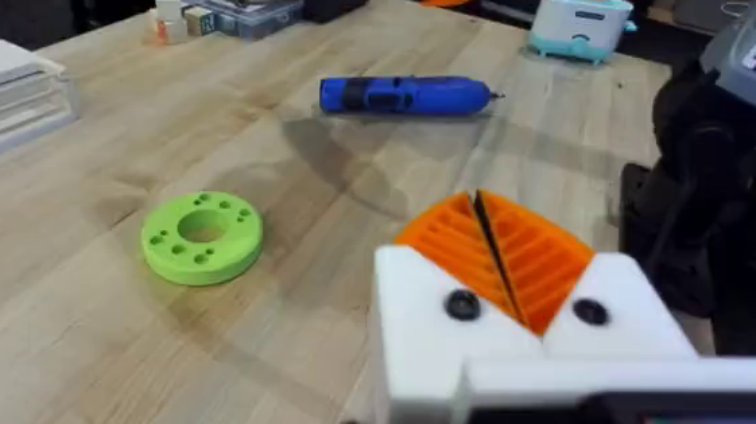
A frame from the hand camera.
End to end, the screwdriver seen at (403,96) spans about 9 inches.
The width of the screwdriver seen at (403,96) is 2 inches.
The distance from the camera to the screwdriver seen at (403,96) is 22 inches.
